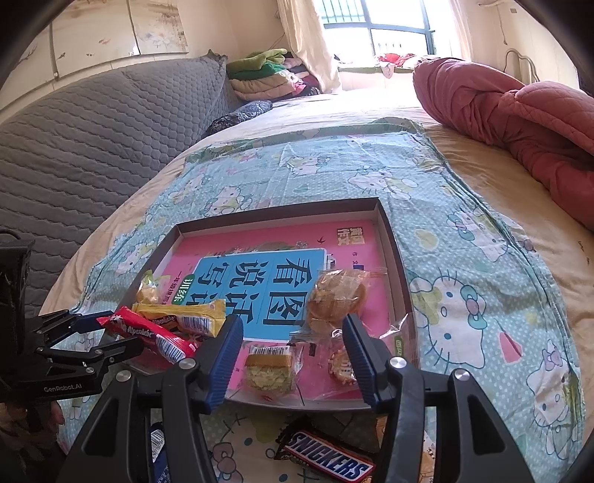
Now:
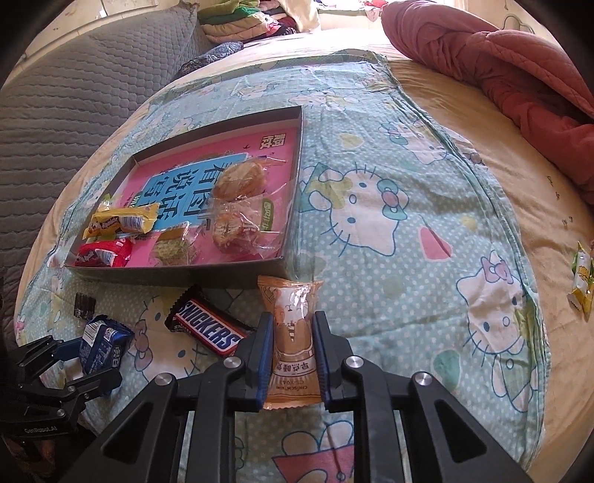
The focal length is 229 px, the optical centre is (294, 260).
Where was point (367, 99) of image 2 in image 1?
[424, 182]
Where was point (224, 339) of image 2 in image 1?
[352, 470]
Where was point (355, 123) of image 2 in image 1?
[425, 216]
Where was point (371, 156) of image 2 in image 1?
[449, 258]
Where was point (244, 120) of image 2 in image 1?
[316, 207]
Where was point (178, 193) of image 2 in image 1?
[249, 291]
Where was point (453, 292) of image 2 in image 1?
[525, 388]
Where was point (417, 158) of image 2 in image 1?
[486, 255]
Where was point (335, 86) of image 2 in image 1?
[389, 164]
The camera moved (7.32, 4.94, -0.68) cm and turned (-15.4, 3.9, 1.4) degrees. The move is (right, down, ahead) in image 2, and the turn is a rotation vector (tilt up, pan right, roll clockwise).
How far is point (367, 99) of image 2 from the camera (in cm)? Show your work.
Match in image 1: (424, 182)
Lens distortion: too large to triangulate
Estimated depth ≈ 29.9 cm
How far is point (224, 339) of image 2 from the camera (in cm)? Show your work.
Match in image 1: (352, 470)
Lens distortion: too large to triangulate
Estimated depth ≈ 12.9 cm
